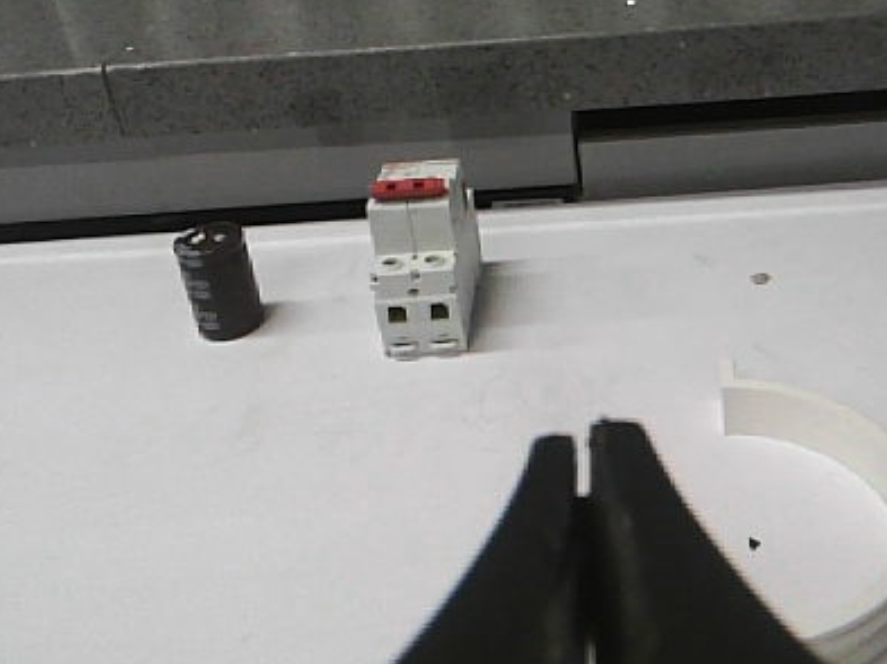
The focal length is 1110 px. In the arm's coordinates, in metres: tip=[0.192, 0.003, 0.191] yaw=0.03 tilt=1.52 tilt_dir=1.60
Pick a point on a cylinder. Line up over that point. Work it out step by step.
Cylinder: at (220, 287)
Going straight down, the gripper lands: below the picture
Gap right in the picture ≈ -0.175 m
Gap up in the picture ≈ 0.342 m
Picture right, in the arm's axes = (cos(yaw), sin(yaw)) = (cos(0.03), sin(0.03)) = (1.000, 0.030)
Picture up, in the arm's axes = (-sin(yaw), cos(yaw)) = (-0.030, 1.000)
Move = gap right * picture right + gap up * picture up = -0.175 * (1.000, 0.030) + 0.342 * (-0.030, 1.000) = (-0.185, 0.337) m
Target = tip + move = (0.192, 0.003) + (-0.185, 0.337) = (0.007, 0.340) m
Distance to move = sqrt((-0.185)^2 + 0.337^2) = 0.384 m
Lined up to begin with (within 0.02 m)? 0.384 >= 0.02, so no
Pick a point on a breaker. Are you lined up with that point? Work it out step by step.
Breaker: at (420, 202)
Going straight down, the gripper lands: below the picture
Gap right in the picture ≈ -0.078 m
Gap up in the picture ≈ 0.330 m
Picture right, in the arm's axes = (cos(yaw), sin(yaw)) = (cos(0.03), sin(0.03)) = (1.000, 0.030)
Picture up, in the arm's axes = (-sin(yaw), cos(yaw)) = (-0.030, 1.000)
Move = gap right * picture right + gap up * picture up = -0.078 * (1.000, 0.030) + 0.330 * (-0.030, 1.000) = (-0.088, 0.328) m
Target = tip + move = (0.192, 0.003) + (-0.088, 0.328) = (0.104, 0.331) m
Distance to move = sqrt((-0.088)^2 + 0.328^2) = 0.340 m
Lined up (within 0.02 m)? 0.340 >= 0.02, so no
